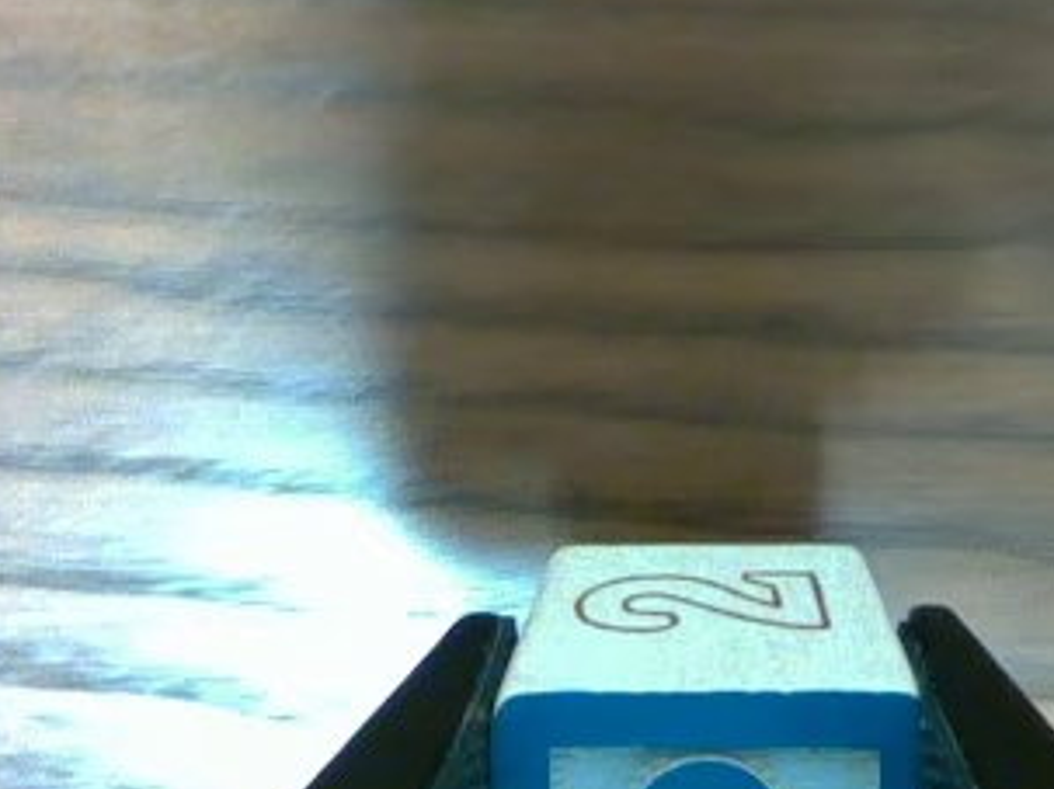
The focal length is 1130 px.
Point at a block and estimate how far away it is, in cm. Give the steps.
Pixel: (704, 717)
Edge pixels: (495, 721), (916, 721)
Apparent size = 916 - 495 = 421 px
Physical size ≈ 2.8 cm
Depth = focal length · physical size / apparent size = 1130 · 2.8 / 421 = 7.5 cm
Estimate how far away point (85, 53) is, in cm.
10.7
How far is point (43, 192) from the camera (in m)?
0.110
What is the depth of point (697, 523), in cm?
12.0
